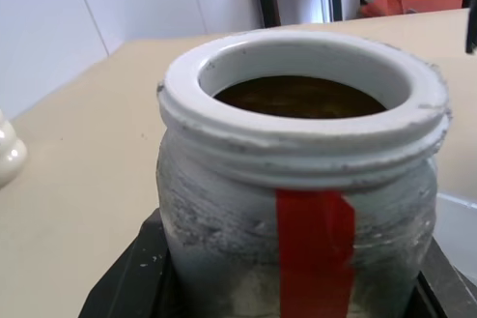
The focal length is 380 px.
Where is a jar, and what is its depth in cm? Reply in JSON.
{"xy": [301, 245], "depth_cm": 5.3}
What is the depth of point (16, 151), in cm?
45.4
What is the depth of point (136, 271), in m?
0.07
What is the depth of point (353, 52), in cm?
6.4
